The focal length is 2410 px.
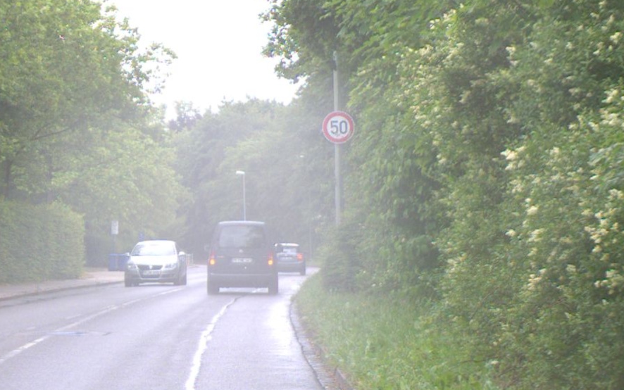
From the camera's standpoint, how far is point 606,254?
1417cm

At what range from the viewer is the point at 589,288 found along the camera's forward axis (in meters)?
14.4

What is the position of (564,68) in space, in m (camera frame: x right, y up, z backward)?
(1.63, 0.82, -15.83)

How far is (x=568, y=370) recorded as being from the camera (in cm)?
1500

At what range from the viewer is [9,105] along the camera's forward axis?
6278cm

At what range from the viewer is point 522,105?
18.1 m

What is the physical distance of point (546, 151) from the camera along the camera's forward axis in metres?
16.8

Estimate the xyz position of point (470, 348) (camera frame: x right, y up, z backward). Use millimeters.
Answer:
(1343, -1292, -20517)

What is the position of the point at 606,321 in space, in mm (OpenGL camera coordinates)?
(1732, -742, -14350)

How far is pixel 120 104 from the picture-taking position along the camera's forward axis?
77663 mm

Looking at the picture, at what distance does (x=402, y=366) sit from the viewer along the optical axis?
68.8 feet

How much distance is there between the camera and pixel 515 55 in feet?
58.6
